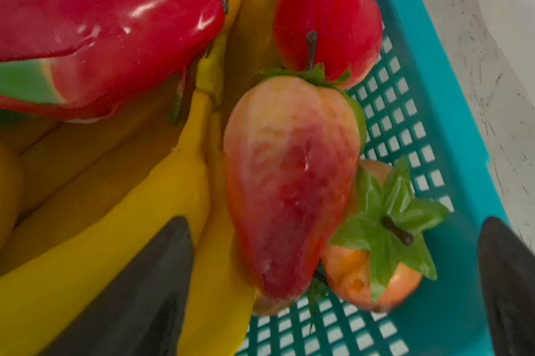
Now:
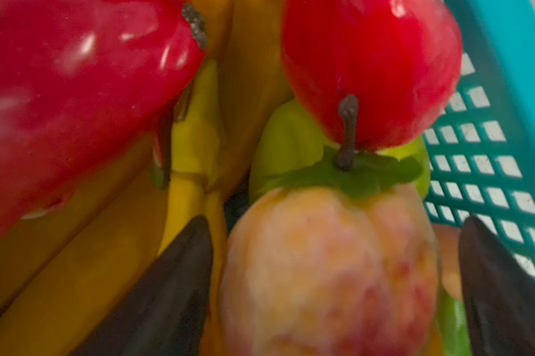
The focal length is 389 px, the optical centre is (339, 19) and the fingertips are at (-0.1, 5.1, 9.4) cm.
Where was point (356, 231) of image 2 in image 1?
[309, 89]
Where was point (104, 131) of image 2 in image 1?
[161, 50]
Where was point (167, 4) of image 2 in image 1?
out of view
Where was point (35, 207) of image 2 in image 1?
[108, 93]
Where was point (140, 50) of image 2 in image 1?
[192, 4]
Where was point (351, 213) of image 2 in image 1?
[308, 84]
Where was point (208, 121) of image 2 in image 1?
[220, 65]
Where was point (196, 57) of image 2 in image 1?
[220, 19]
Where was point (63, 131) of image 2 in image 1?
[141, 41]
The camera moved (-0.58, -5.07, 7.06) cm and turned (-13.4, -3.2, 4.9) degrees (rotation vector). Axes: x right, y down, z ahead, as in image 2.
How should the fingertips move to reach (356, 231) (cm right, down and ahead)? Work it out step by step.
Same point in image 1: (309, 89)
Lens distortion: small
With the camera's turn undone = (309, 89) rotated by (13.4, 3.2, -4.9) degrees = (333, -1)
Shift in y = -1 - 231 = -232 px
Pixels from centre = -1 - 19 = -20 px
Depth = (focal length * move down - pixels from centre * move ahead) / shift = (389 * (-5.07) - (-20) * 7.06) / (-232) = (-1972.23 - (-141.2)) / (-232) = -1831.03 / (-232) = 7.9 cm
Right of the camera ~ 0.4 cm
Down from the camera ~ 4.0 cm
Offset = (right, down, depth) - fingertips = (0.4, 4.0, 7.9) - (-0.1, 5.1, 9.4) = (0.5, -1.1, -1.5) cm
Between the fingers? maybe
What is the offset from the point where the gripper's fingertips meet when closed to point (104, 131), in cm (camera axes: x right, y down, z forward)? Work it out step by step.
Same point in image 1: (161, 50)
Lens distortion: small
With the camera's turn undone = (161, 50) rotated by (13.4, 3.2, -4.9) degrees = (185, -27)
Shift in y = -27 - 131 = -158 px
Pixels from centre = -27 - 19 = -46 px
Depth = (focal length * move down - pixels from centre * move ahead) / shift = (389 * (-5.07) - (-46) * 7.06) / (-158) = (-1972.23 - (-324.76)) / (-158) = -1647.47 / (-158) = 10.4 cm
Right of the camera ~ -6.3 cm
Down from the camera ~ 2.8 cm
Offset = (right, down, depth) - fingertips = (-6.3, 2.8, 10.4) - (-0.1, 5.1, 9.4) = (-6.2, -2.3, 1.0) cm
Between the fingers? no
